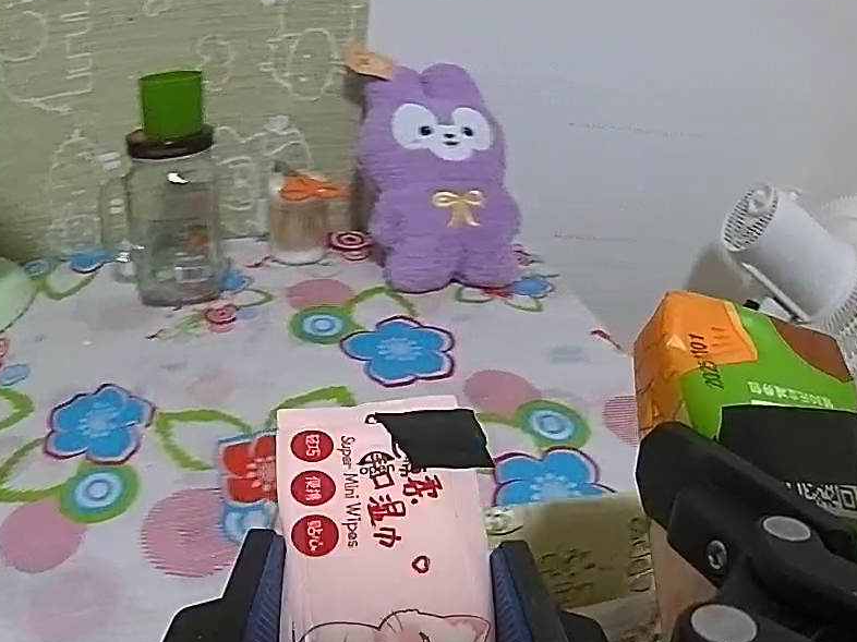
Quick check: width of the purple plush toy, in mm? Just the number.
118
